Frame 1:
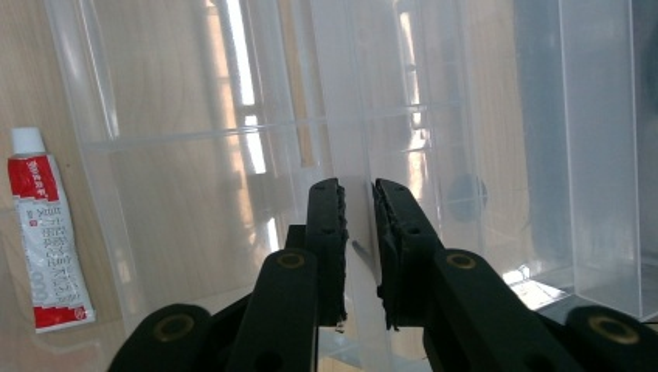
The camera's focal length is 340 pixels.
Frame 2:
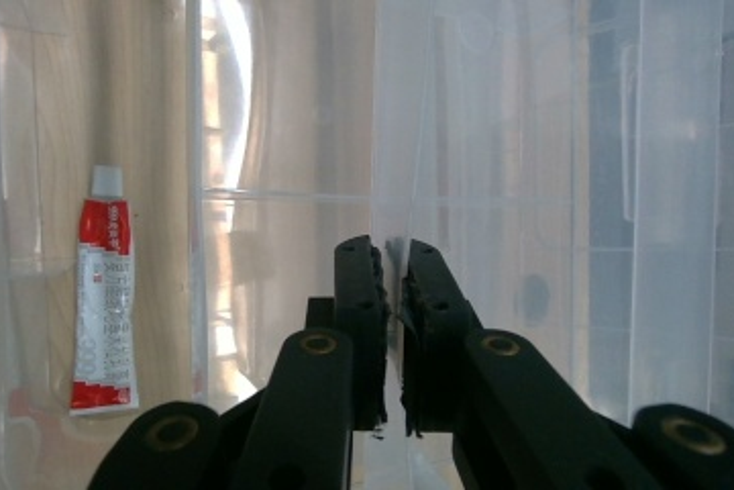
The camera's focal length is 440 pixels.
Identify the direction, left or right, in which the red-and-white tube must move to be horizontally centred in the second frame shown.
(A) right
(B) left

(A) right

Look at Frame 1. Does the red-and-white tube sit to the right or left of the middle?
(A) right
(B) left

(B) left

